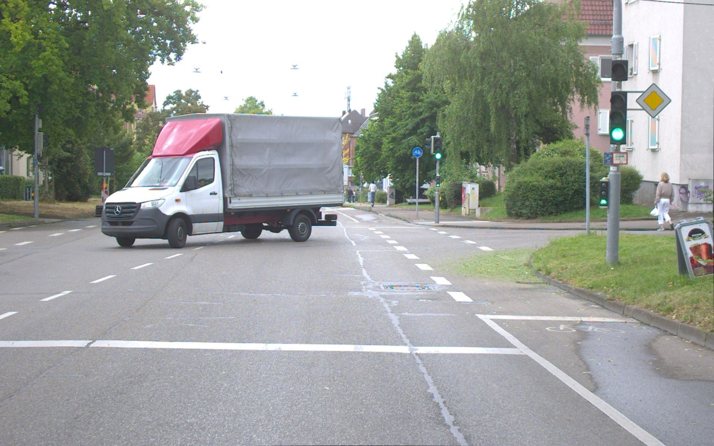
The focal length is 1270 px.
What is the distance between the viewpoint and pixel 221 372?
35.5ft

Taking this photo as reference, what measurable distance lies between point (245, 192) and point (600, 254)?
32.4ft

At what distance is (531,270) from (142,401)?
52.3ft

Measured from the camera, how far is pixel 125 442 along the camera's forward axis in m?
7.80

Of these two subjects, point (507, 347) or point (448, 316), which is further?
point (448, 316)

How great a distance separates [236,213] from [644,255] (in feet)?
36.2

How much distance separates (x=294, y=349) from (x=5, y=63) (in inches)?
1330

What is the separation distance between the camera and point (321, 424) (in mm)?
8467

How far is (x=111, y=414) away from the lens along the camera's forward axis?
8709 mm

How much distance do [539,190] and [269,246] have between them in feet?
56.8

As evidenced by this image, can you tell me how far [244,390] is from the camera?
9794 millimetres

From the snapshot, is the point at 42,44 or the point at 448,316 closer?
the point at 448,316

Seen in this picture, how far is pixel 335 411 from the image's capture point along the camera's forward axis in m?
8.98

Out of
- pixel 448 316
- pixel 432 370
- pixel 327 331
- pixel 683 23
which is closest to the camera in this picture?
pixel 432 370

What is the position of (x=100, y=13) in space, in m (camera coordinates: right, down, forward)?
(-9.40, -7.52, 47.12)

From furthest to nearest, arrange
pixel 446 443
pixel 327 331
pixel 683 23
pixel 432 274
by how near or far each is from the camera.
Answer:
1. pixel 683 23
2. pixel 432 274
3. pixel 327 331
4. pixel 446 443

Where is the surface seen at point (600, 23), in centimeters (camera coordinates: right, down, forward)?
(1089, -860, 5648)

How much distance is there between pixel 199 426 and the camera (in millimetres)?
8224

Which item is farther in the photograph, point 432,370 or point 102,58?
point 102,58

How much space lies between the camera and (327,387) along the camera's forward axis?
10.2 metres

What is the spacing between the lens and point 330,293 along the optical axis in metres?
18.6

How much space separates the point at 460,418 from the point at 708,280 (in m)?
9.21

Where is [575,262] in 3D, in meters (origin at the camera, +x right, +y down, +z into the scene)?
(4.05, 0.80, 23.36)
